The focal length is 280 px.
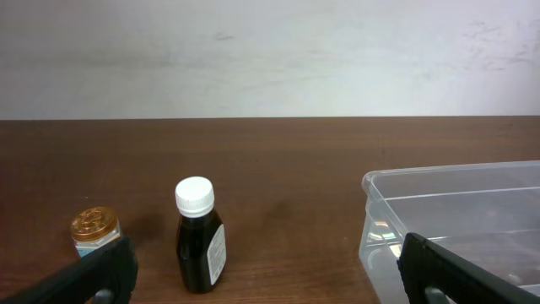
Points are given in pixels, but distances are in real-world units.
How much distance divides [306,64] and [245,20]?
15.2 cm

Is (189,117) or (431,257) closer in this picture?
(431,257)

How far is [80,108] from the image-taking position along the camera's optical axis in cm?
58.5

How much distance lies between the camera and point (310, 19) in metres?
0.536

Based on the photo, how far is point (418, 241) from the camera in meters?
0.086

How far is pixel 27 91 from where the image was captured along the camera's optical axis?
22.01 inches

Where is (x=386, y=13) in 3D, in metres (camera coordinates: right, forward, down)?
(0.231, 0.540, -0.276)

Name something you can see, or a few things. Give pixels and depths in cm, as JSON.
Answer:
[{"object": "white cap", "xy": [195, 196], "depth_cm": 21.1}, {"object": "small gold-lidded jar", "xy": [94, 232], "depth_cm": 25.4}]

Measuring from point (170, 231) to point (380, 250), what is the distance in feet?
0.775

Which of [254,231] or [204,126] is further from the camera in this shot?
[204,126]

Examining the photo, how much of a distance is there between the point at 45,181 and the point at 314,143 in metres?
0.441

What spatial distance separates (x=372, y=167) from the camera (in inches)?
17.97

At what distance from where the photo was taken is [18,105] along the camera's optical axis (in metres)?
0.572

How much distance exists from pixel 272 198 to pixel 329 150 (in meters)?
0.175

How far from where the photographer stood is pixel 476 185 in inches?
11.97

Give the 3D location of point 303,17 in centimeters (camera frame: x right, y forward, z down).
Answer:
(6.4, 53.2, -26.4)

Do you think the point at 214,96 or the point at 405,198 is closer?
the point at 405,198

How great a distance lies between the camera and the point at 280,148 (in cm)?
50.7
